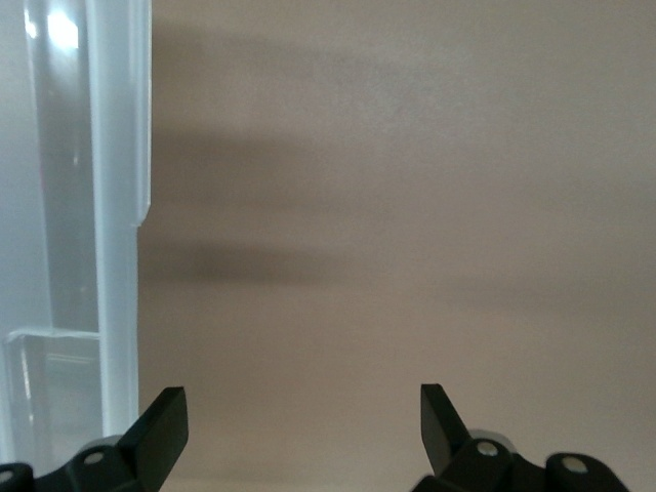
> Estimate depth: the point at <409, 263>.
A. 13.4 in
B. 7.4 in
A.
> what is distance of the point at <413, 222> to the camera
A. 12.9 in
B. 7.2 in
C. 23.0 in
A.
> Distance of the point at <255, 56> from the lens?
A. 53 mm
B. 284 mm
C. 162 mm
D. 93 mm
B.
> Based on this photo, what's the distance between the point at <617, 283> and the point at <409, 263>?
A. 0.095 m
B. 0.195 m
B.
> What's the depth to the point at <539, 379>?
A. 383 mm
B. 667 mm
A.
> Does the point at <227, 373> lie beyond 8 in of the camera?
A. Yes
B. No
A.
